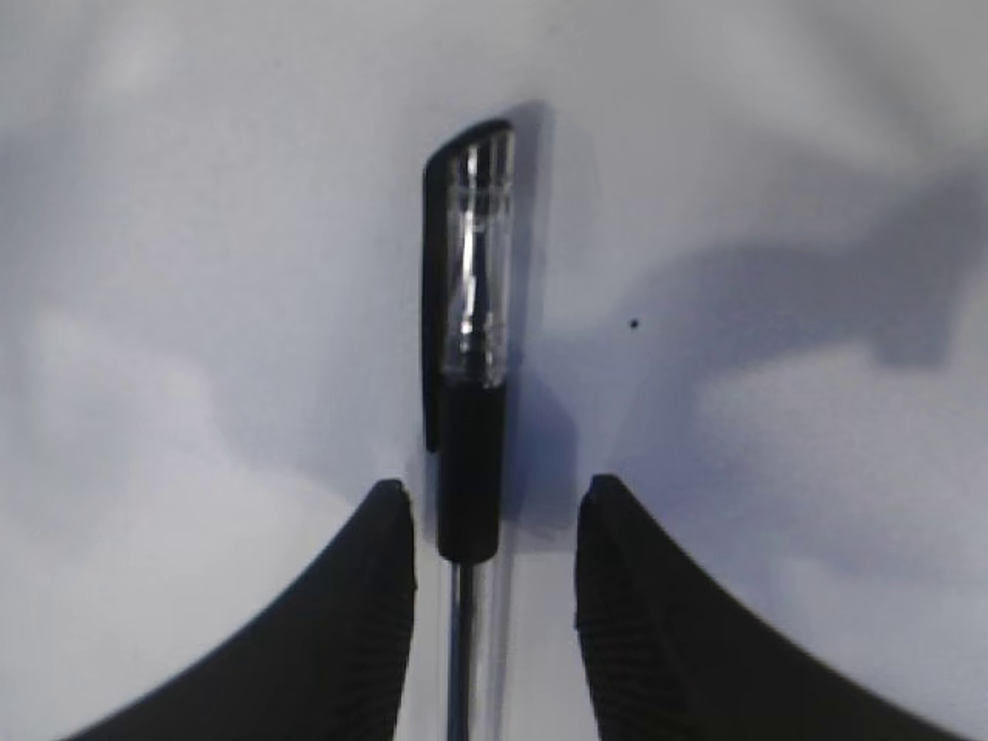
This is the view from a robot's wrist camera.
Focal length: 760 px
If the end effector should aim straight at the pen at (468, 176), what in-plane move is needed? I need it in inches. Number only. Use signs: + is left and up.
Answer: [0.1, 2.0]
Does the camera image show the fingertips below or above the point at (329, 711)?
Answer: above
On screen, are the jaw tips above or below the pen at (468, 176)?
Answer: below
